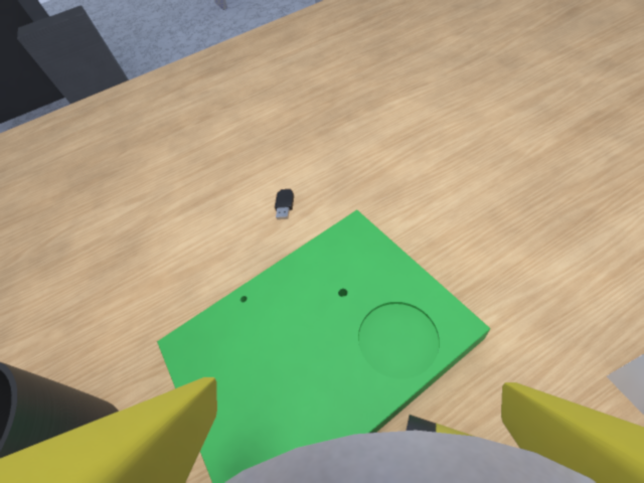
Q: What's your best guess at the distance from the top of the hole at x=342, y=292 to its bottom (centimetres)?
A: 1.2
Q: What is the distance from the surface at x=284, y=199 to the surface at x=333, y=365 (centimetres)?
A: 17.9
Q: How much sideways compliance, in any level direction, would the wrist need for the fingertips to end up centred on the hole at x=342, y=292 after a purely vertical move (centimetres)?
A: 9.8
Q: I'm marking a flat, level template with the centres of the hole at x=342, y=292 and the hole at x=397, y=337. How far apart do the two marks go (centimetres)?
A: 5.2
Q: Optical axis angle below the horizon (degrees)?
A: 53
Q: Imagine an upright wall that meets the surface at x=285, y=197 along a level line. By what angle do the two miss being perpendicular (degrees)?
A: 0
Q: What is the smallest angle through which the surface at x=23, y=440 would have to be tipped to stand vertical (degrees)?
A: 0
